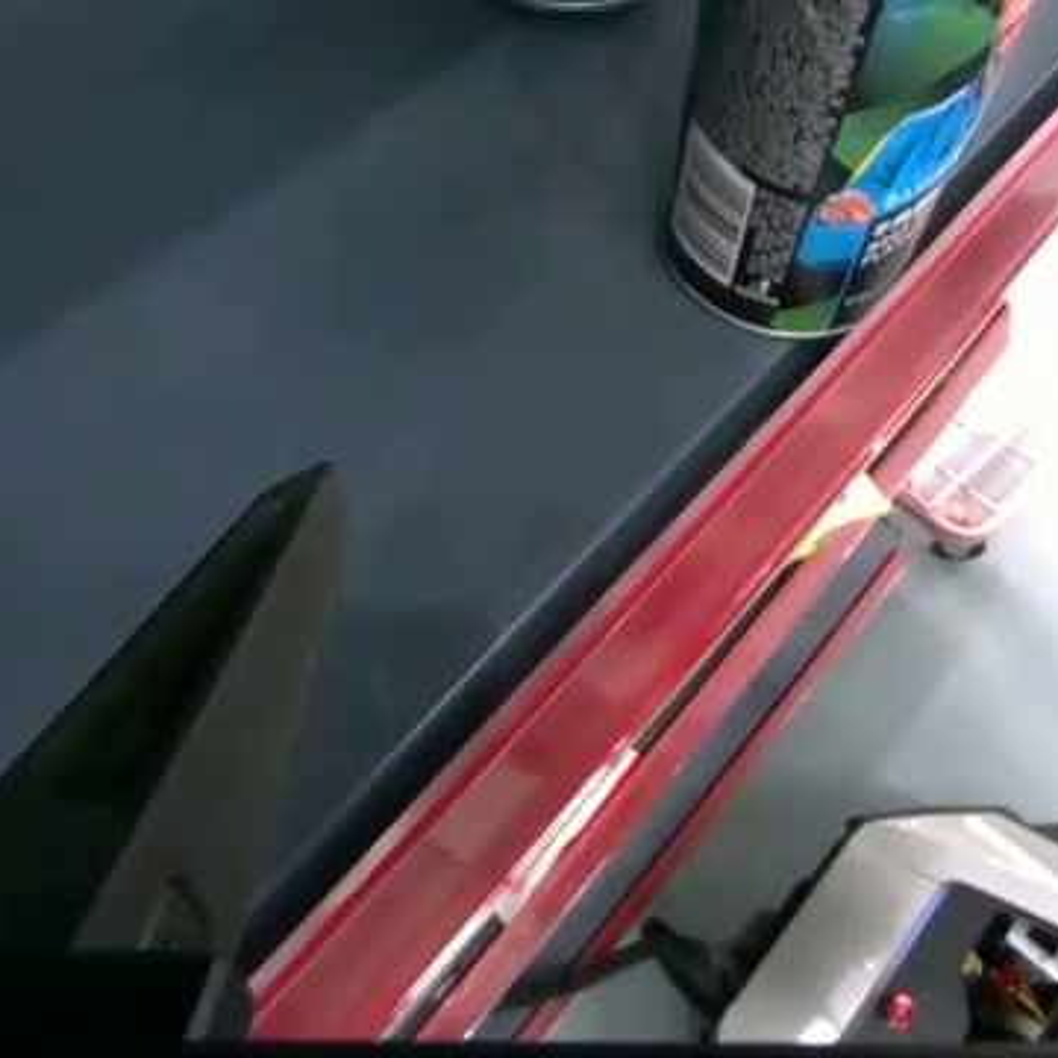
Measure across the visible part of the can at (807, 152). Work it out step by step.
Physical size ≈ 6.3 cm
Edges: (683, 132), (950, 175)
Size in the image = √((950 - 683)² + (175 - 132)²) = 270 px
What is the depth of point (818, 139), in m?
0.204
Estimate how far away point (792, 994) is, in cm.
91.0
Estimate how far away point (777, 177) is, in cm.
21.3
